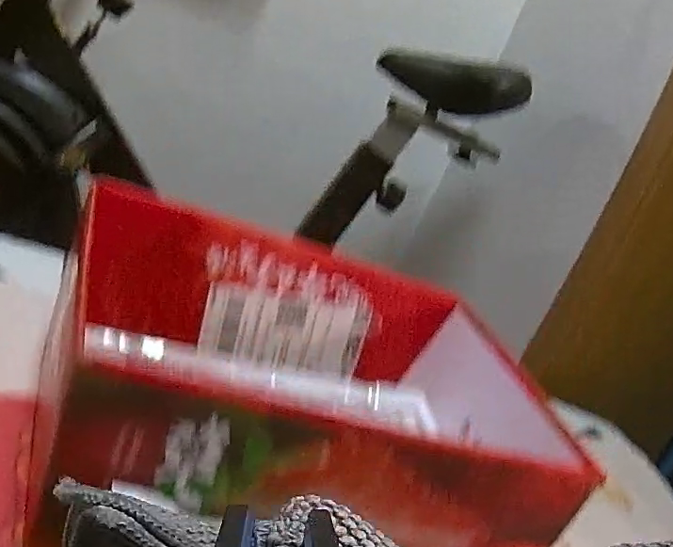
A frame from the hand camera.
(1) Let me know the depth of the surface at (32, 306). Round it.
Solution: 20 inches
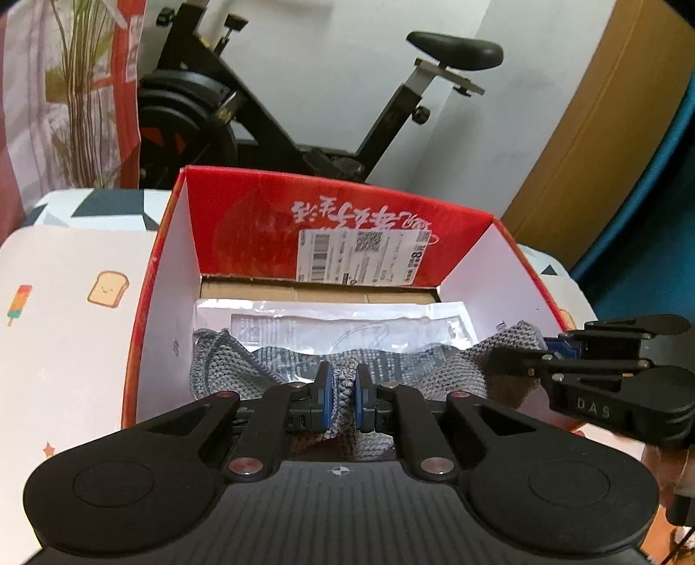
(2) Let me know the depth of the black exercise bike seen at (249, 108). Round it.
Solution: 27 inches
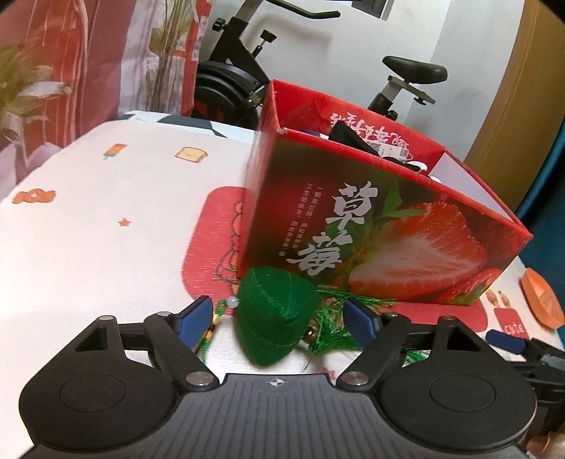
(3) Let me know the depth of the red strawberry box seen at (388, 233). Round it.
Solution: 7 inches
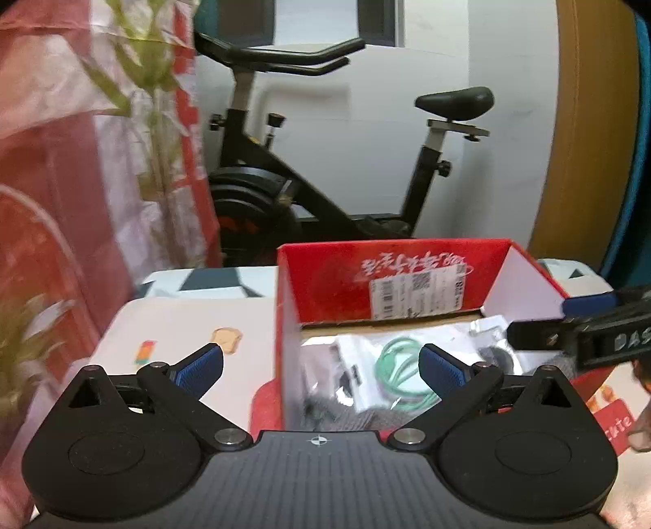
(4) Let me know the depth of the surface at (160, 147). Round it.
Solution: 20 inches
